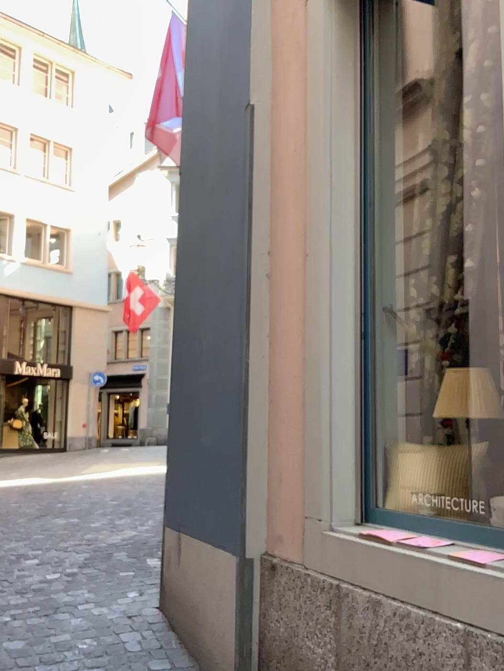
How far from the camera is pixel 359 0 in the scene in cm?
292

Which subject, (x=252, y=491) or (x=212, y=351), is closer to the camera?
(x=252, y=491)

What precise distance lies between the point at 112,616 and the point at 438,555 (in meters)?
2.32

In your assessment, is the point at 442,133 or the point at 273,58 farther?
the point at 273,58

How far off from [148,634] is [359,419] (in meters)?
1.73

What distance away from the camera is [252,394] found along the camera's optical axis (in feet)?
10.1

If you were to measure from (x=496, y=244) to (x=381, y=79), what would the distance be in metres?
0.79

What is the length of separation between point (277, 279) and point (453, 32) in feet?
3.81

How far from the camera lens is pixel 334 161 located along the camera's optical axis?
2.86 m

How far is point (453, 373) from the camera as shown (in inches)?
97.8

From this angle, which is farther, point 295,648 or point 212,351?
point 212,351

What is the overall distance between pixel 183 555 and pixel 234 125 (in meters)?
1.98

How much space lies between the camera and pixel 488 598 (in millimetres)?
1872

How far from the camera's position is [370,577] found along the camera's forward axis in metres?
2.35

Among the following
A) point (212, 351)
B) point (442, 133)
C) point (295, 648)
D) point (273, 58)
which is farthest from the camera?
point (212, 351)

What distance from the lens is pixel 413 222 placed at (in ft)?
9.79

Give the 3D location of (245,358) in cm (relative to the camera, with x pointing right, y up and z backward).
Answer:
(-3, -9, -316)

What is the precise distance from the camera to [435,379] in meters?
2.85

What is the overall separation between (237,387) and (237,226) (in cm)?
70

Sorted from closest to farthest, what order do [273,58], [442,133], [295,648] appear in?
[295,648]
[442,133]
[273,58]

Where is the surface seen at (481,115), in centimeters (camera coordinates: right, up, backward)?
(83, 79, -280)

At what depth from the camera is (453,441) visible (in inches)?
105

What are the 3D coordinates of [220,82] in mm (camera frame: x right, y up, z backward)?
(-153, 1202, -3687)
